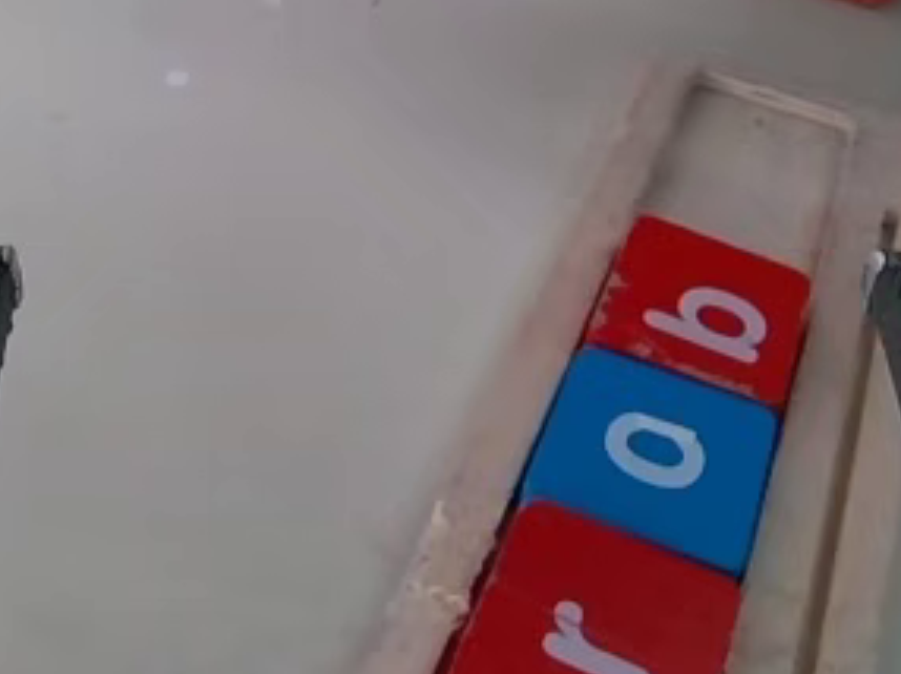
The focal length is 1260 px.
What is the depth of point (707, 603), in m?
0.155
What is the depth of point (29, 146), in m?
0.219
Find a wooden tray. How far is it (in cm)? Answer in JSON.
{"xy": [795, 181], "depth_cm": 22.9}
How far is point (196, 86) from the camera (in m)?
0.237
